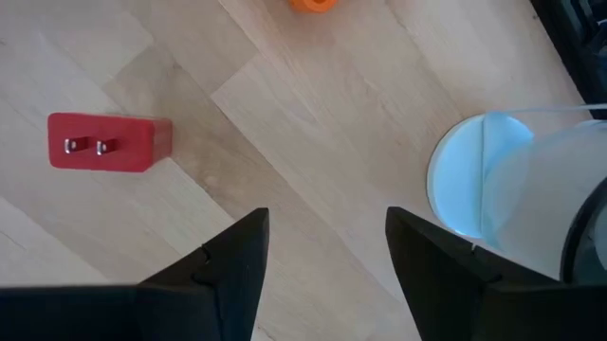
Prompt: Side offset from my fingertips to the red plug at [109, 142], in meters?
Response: 0.104 to the left

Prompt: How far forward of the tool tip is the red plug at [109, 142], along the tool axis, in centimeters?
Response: 4.7

